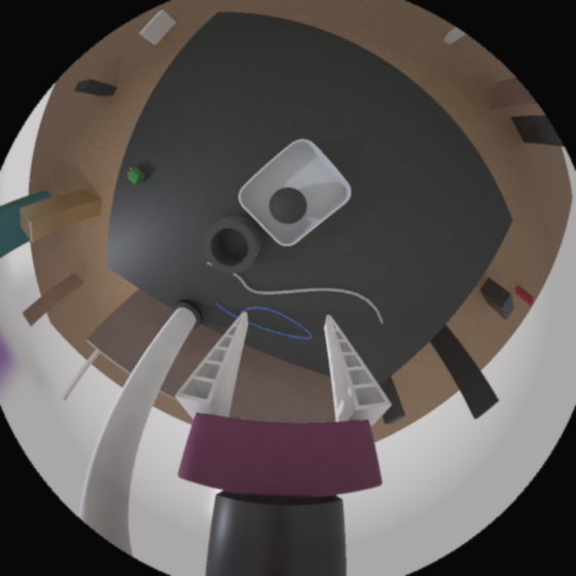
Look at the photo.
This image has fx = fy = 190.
Where along the depth axis is the ball at (x=288, y=206), counting from the camera? Answer in centimetres. Reply in plain English.
Answer:
The depth at the ball at (x=288, y=206) is 29 cm.
From the viewpoint of this shot, is the surface at (x=192, y=267) under 20 cm away? Reply YES or NO.
Answer:
NO
How long would a straight line from the plug at (x=136, y=176) to the surface at (x=363, y=241) be? Answer in centimetres. Reply in plain English.
Answer:
A straight line from the plug at (x=136, y=176) to the surface at (x=363, y=241) would be 53 cm long.
Quick one: depth of the plug at (x=136, y=176)? Answer in centimetres. Reply in plain English.
Answer:
The depth at the plug at (x=136, y=176) is 29 cm.
I'd like the distance from the camera to the tray at (x=301, y=177). Answer in centimetres. Reply in plain English.
Answer:
The tray at (x=301, y=177) lies at roughly 32 cm from the camera.
Camera-to-surface at (x=420, y=271) range? Answer in centimetres. Reply in plain English.
Answer:
The camera is separated from the surface at (x=420, y=271) by 40 cm.
